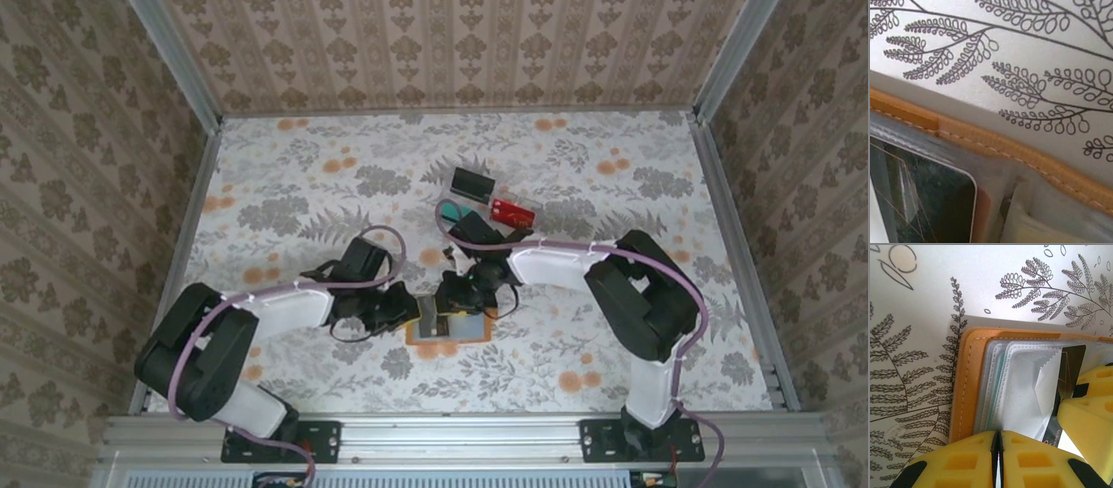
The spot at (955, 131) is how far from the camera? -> 8.2 cm
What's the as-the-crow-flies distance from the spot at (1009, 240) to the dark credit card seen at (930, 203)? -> 1.9 cm
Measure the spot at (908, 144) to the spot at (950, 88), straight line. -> 1.6 cm
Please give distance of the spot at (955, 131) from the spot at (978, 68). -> 1.5 cm
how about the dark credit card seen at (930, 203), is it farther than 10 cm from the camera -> nope
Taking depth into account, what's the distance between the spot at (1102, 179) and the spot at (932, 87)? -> 4.1 cm
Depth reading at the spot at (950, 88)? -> 8.2 cm
